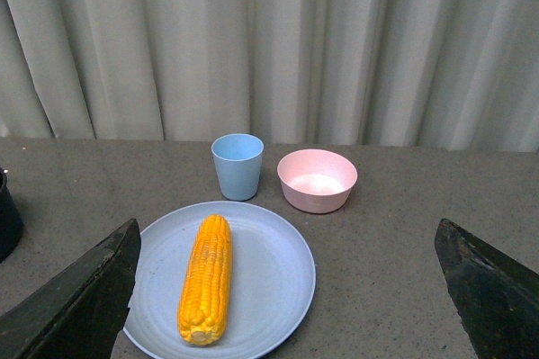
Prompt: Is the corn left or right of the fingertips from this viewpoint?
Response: Left.

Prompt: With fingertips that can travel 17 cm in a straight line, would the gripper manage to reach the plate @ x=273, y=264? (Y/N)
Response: N.

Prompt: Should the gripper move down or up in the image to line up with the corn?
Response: Down.

